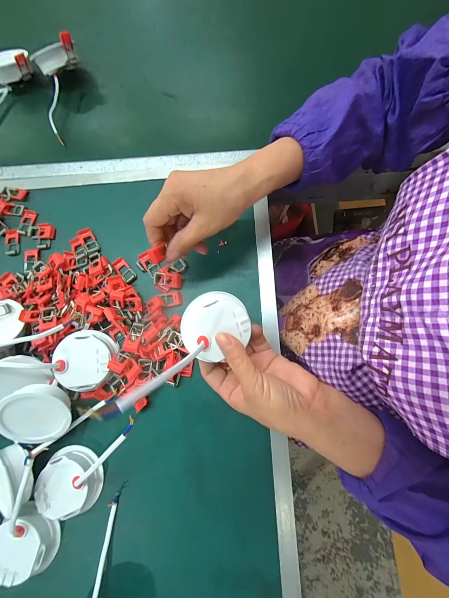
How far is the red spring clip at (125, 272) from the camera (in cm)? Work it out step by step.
Opposite edges: (115, 260), (133, 282)
Real span ≈ 3.9 cm
Span in the image = √((133 - 115)² + (282 - 260)²) = 28 px
Focal length ≈ 240 px
Distance = focal length · real span / span in the image = 240 · 3.9 / 28 = 33.4 cm
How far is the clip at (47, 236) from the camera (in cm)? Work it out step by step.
Opposite edges: (45, 223), (45, 249)
Real span ≈ 3.8 cm
Span in the image = 249 - 223 = 26 px
Distance = focal length · real span / span in the image = 240 · 3.8 / 26 = 35.1 cm
